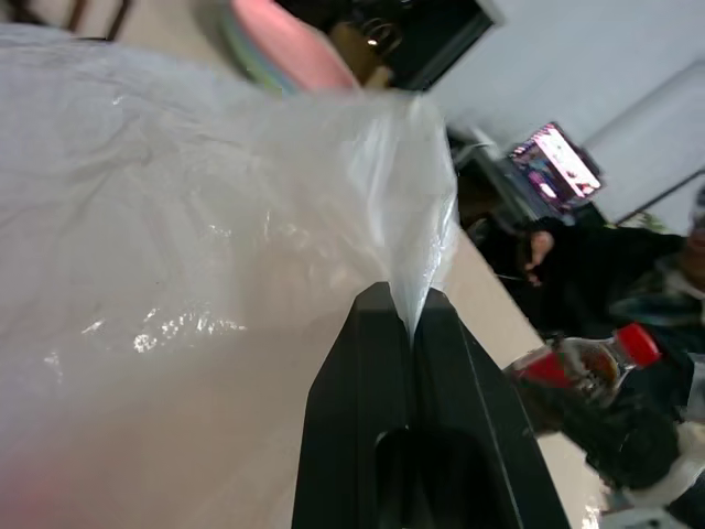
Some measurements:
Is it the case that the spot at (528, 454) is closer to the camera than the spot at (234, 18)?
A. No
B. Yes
B. Yes
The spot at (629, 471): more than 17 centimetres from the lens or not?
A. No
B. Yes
B. Yes
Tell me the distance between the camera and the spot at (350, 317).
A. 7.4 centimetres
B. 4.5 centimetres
A. 7.4 centimetres
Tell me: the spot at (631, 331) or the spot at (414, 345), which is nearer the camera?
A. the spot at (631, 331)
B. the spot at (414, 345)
B. the spot at (414, 345)
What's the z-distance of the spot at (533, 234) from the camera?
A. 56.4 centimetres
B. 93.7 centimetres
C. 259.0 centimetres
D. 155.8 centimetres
B. 93.7 centimetres
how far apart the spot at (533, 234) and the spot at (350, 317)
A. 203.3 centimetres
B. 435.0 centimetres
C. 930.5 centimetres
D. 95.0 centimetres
D. 95.0 centimetres
